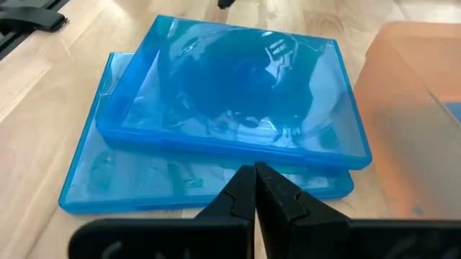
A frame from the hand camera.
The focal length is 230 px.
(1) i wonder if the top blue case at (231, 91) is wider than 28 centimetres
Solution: no
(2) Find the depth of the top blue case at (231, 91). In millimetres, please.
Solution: 173 millimetres
